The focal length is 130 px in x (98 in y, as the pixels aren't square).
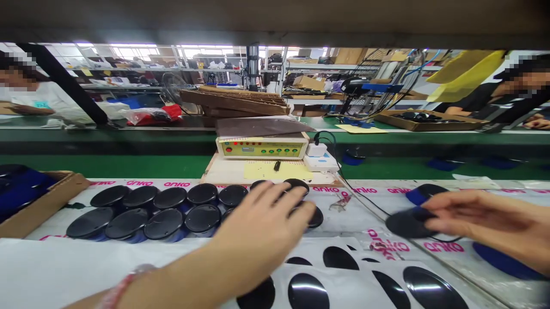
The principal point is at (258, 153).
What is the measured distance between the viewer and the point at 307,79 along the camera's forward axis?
1706mm

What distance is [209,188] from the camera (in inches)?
11.24

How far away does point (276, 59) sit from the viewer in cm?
149.7

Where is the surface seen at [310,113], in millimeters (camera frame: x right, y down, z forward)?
(970, -988, 2514)

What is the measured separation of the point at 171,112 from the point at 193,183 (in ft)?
2.40

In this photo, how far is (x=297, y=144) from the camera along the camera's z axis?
1.266 feet

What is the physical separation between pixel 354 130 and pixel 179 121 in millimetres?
1015

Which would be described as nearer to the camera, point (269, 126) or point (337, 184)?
point (337, 184)

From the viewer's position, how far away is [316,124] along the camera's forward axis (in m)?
1.67

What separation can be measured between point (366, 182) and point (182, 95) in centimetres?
77.3

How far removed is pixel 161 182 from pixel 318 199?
403 mm

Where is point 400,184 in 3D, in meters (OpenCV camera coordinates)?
(0.392, 0.112, 0.368)

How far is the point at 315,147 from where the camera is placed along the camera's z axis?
0.38m

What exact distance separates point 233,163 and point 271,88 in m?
1.81

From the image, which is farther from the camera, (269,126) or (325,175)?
(269,126)

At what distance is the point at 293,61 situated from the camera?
1467 mm

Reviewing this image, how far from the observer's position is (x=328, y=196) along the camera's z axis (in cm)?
32.5

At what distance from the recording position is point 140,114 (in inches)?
27.41

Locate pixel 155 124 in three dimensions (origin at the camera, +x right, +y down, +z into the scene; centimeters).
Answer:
(-57.6, -21.8, 74.7)

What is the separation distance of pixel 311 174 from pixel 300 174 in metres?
0.03
